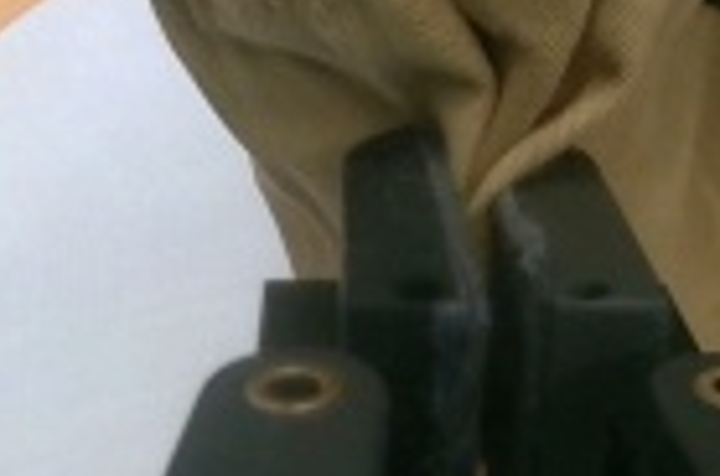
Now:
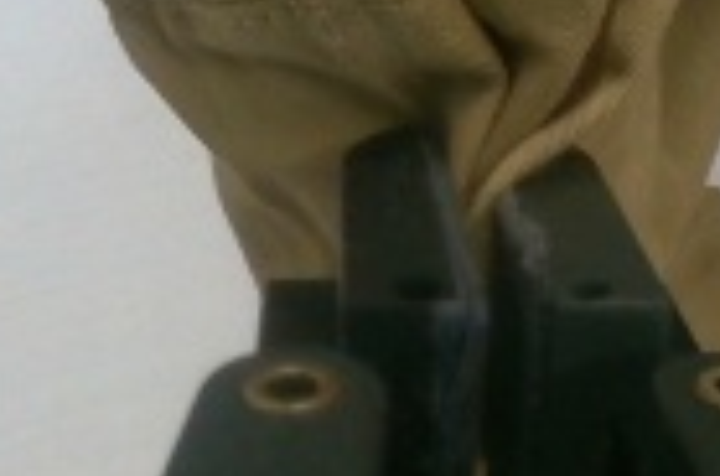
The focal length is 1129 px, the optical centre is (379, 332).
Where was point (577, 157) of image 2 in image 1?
on the gripper
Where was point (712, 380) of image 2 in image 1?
on the gripper
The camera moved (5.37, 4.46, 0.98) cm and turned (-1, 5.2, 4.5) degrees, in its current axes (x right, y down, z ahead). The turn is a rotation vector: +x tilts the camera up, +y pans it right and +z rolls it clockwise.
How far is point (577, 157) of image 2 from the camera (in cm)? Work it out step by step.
Match in image 1: it moves with the camera, so can't triangulate
Depth ~ 11.0 cm
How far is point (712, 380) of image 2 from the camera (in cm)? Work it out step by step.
Match in image 1: it moves with the camera, so can't triangulate
Depth ~ 7.9 cm
